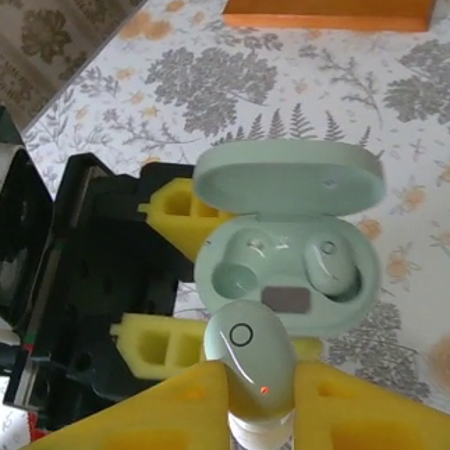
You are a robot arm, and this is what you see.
**Question:** Before the grasp: does the earbud at pixel x=330, y=269 fit within a 3.6 cm grip aperture?
**Answer:** Yes.

**Question:** Depth estimate for the case at pixel x=287, y=188, please. [cm] Answer in a sentence.
**Answer:** The case at pixel x=287, y=188 sits about 16.9 cm away.

